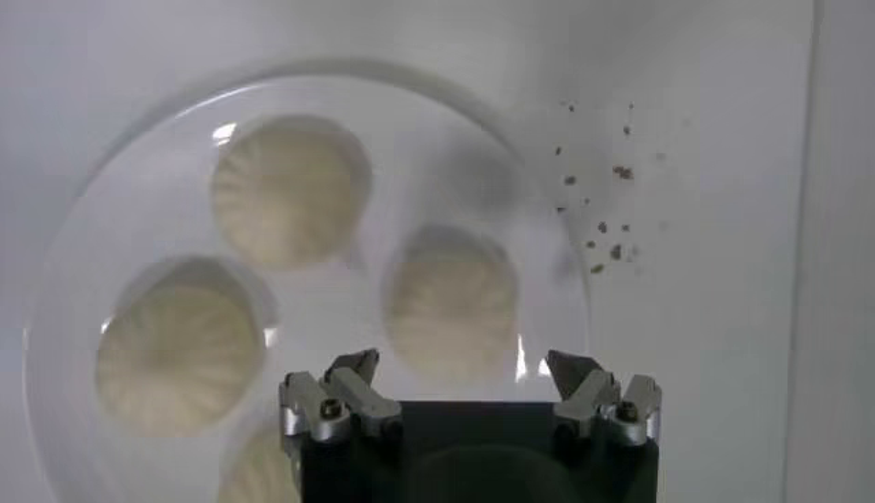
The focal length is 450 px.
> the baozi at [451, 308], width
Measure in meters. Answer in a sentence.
The baozi at [451, 308] is approximately 0.084 m in width.
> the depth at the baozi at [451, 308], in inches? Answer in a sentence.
From the viewpoint of this photo, the baozi at [451, 308] is 11.6 in away.
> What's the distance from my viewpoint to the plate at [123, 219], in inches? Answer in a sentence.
Seen from the camera, the plate at [123, 219] lies at a depth of 9.8 in.
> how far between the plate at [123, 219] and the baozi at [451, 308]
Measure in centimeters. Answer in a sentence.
The straight-line distance between the plate at [123, 219] and the baozi at [451, 308] is 19.9 cm.
